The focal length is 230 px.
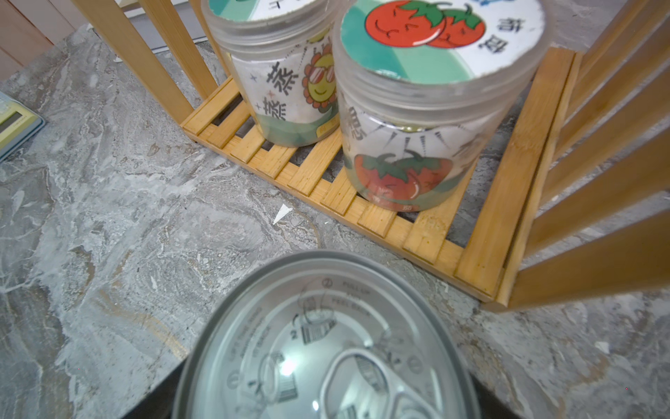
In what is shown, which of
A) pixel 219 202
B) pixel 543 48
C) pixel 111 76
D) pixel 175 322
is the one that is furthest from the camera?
pixel 111 76

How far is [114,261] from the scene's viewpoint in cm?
20.0

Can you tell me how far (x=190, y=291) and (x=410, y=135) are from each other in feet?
0.588

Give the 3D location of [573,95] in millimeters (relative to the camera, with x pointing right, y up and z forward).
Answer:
(184, 76, 171)

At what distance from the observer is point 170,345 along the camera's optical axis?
6.37 inches

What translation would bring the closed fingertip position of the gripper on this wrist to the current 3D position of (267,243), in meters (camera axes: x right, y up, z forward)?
(-0.043, 0.023, 0.088)

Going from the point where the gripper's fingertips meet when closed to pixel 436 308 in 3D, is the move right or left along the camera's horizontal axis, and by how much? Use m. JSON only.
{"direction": "right", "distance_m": 0.071}

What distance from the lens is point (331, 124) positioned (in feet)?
0.612

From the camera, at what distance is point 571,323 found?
13.3 centimetres

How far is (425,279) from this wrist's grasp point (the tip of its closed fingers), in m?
0.091

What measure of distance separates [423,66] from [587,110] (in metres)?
0.139

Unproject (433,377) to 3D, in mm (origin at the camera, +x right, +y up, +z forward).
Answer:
(32, -45, 66)

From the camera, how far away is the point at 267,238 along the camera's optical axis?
0.185 m

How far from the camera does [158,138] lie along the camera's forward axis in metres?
0.259

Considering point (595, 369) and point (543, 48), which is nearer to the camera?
point (543, 48)

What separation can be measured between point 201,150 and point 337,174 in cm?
14.5

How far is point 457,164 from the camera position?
117 millimetres

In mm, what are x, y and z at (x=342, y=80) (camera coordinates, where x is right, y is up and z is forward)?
(9, 51, 102)

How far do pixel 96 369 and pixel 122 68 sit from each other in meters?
0.368

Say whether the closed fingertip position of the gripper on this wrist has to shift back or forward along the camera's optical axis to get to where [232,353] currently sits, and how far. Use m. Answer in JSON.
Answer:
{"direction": "back", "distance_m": 0.027}

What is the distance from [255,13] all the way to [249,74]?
0.031 meters

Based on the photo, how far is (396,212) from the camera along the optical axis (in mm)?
157

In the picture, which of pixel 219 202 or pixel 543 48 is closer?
pixel 543 48

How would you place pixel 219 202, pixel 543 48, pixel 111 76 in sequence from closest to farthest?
pixel 543 48
pixel 219 202
pixel 111 76

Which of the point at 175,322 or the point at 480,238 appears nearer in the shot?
the point at 480,238

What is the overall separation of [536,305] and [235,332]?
132 millimetres

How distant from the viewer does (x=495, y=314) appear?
0.459 feet
